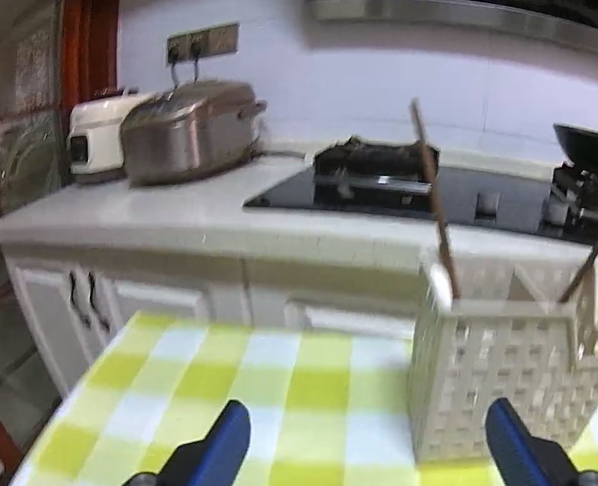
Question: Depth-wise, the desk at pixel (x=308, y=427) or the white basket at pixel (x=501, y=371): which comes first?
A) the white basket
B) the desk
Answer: A

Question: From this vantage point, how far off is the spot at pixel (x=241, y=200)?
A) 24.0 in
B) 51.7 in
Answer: A

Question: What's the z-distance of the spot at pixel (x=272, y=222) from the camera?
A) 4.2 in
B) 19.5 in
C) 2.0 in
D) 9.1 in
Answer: B

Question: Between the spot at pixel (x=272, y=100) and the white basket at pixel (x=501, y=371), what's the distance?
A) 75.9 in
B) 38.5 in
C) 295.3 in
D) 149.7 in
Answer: B

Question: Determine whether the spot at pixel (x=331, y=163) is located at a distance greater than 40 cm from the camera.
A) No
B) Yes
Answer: B

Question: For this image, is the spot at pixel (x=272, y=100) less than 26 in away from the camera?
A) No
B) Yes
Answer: A

